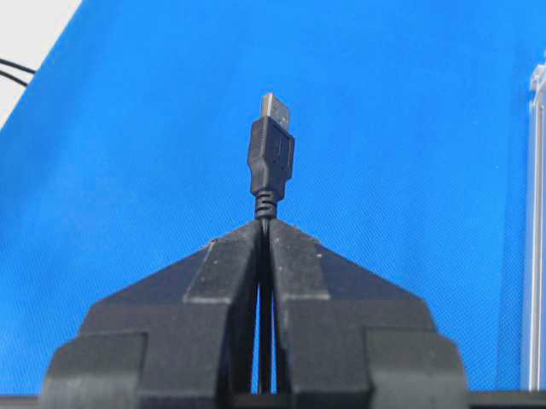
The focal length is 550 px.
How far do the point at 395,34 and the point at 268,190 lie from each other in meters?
0.213

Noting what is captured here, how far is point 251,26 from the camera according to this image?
34.1 cm

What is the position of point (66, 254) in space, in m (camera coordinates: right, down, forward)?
(-0.096, 0.020, 0.262)

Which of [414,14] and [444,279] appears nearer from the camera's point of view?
[444,279]

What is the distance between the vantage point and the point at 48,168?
0.287 metres

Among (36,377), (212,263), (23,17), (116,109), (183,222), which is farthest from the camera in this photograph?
(23,17)

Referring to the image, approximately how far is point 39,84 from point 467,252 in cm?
24.8

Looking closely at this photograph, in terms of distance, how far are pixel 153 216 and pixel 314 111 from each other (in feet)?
0.344

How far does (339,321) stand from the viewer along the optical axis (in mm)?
76

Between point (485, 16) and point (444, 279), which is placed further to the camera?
point (485, 16)

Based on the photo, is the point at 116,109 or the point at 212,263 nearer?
the point at 212,263

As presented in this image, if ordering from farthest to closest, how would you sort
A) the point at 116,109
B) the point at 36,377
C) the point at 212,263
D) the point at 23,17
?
1. the point at 23,17
2. the point at 116,109
3. the point at 36,377
4. the point at 212,263

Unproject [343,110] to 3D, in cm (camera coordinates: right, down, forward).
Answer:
(4.0, -5.6, 30.4)

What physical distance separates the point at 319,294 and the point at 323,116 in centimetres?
22.8

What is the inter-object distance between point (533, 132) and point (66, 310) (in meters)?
0.243

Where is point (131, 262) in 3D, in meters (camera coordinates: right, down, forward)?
(-0.064, 0.023, 0.259)

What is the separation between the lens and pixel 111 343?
0.070 meters

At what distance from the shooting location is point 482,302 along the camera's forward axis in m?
0.247

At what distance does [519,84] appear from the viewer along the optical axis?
0.309m

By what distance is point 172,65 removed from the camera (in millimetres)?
325

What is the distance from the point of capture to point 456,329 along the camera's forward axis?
241mm

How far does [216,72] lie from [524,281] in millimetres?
197

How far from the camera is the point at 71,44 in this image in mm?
333
